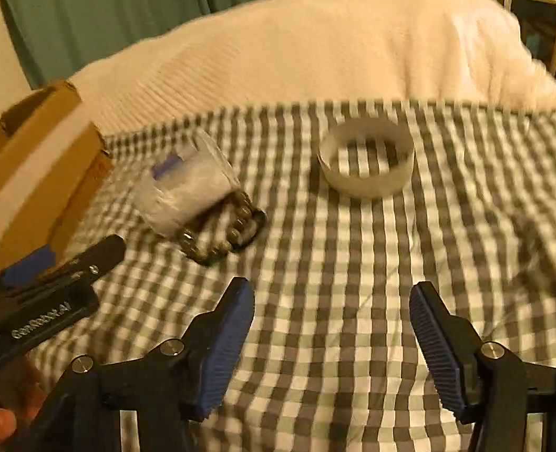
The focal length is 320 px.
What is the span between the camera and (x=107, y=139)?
1.457ft

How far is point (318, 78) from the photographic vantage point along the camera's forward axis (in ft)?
1.199

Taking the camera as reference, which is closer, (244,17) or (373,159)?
(373,159)

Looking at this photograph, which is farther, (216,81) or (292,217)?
(216,81)

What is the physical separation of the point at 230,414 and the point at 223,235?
0.500 ft

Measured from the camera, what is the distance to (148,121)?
1.434ft

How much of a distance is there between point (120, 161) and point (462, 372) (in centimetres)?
46.7

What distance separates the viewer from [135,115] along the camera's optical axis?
452mm

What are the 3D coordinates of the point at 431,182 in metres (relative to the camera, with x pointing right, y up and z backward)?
(0.126, 0.035, -0.245)

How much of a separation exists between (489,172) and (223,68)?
14.43 inches

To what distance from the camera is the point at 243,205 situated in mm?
283

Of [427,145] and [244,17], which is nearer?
[427,145]

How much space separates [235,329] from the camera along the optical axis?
0.312 feet

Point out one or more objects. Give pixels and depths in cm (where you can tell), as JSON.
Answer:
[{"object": "tape ring", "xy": [368, 162]}, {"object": "white blanket", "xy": [360, 49], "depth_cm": 37.9}, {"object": "jar", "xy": [186, 185], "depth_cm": 26.5}, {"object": "checked cloth", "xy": [439, 269], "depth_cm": 20.0}]

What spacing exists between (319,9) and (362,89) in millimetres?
215

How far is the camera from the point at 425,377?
0.519 ft

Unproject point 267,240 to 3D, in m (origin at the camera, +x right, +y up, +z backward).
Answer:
(-0.009, -0.012, -0.260)

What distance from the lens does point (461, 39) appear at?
0.338m
